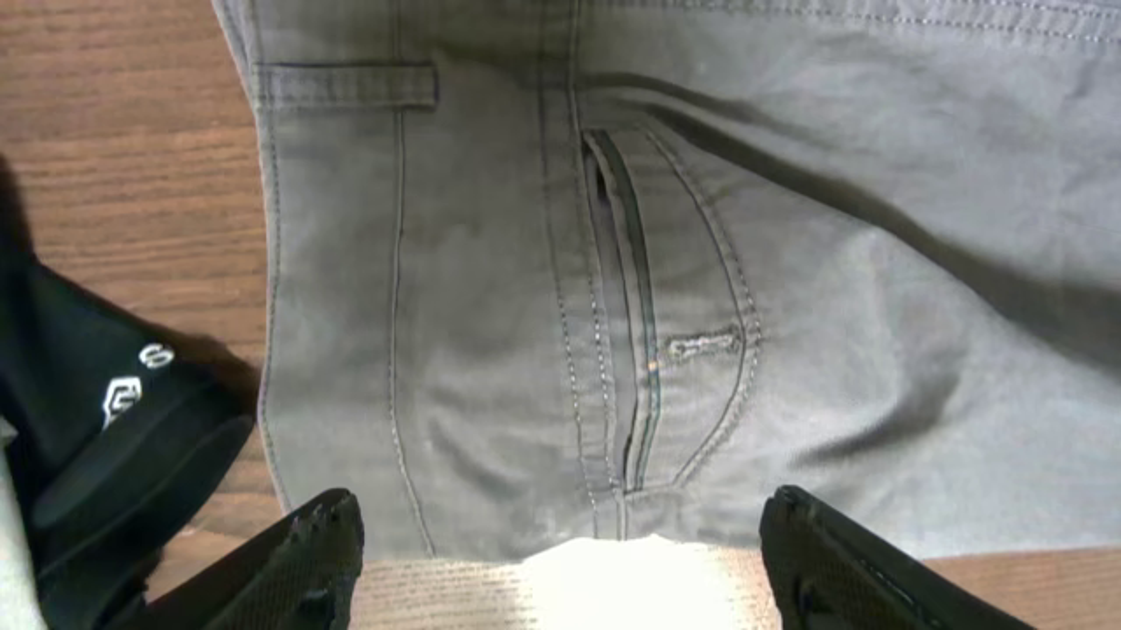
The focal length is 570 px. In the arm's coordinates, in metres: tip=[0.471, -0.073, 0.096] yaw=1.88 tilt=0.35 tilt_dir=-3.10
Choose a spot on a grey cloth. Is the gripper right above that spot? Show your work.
Grey cloth: pixel (694, 238)
Where the gripper would land: (542, 423)
Gap right in the picture ≈ 0.037 m
Gap up in the picture ≈ 0.047 m
Picture right, in the arm's axes = (cos(yaw), sin(yaw)) = (cos(1.88), sin(1.88)) = (-0.304, 0.953)
Picture up, in the arm's axes = (-sin(yaw), cos(yaw)) = (-0.953, -0.304)
Move = gap right × picture right + gap up × picture up = 0.037 × (-0.304, 0.953) + 0.047 × (-0.953, -0.304) = (-0.056, 0.021) m
Target = tip + move = (0.471, -0.073) + (-0.056, 0.021) = (0.415, -0.052) m
Distance to move = √((-0.056)² + 0.021²) = 0.060 m
Lined up (within 0.02 m)? 0.060 ≥ 0.02, so no
